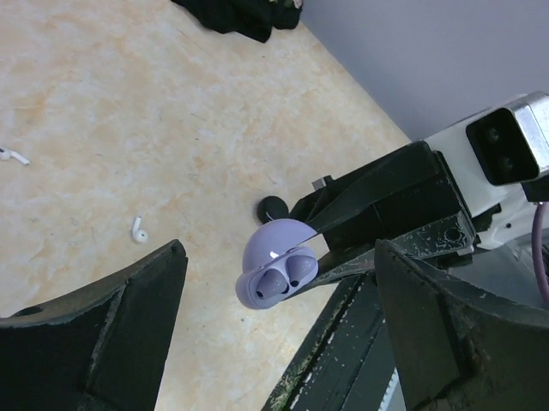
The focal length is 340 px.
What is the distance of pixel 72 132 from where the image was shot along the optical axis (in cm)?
41.0

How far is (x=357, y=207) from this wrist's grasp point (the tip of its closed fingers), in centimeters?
7.6

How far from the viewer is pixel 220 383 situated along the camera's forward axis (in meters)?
0.387

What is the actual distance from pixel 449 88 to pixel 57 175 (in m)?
0.702

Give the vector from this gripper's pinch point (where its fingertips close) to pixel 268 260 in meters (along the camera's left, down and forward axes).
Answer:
(0.006, 0.008, 0.018)

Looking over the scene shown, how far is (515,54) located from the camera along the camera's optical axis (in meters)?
0.582

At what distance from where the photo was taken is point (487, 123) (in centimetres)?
18.3

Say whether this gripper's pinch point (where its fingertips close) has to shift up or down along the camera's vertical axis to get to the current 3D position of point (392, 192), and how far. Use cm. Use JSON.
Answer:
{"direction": "up", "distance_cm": 2.8}

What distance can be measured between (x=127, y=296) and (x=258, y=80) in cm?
55.4

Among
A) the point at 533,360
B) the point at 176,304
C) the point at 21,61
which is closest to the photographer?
the point at 533,360

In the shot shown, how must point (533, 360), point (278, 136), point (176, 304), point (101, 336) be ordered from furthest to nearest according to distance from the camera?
point (278, 136) → point (176, 304) → point (101, 336) → point (533, 360)

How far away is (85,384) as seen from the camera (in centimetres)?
7.4

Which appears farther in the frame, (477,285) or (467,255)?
(477,285)

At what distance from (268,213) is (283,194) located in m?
0.062

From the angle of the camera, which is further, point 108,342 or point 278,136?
point 278,136

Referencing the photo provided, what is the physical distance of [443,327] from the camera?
0.279 ft

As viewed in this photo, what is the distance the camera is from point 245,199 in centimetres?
49.2

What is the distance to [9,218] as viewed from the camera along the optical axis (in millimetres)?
349

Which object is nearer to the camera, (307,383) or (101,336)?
(101,336)

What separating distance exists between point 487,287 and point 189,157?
0.632 metres

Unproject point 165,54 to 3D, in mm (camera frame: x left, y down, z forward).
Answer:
(177, -236, 517)

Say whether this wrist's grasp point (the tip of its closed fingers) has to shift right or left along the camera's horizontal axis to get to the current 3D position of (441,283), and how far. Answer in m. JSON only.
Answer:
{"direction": "right", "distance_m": 0.045}

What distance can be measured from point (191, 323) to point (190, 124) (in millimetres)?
278

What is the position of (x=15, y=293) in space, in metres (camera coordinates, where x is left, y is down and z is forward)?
(0.262, 0.087, 0.329)

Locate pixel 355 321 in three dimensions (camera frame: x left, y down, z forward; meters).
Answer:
(-0.115, 0.173, 0.501)

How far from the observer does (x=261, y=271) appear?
17.0cm

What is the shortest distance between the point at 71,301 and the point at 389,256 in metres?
0.104
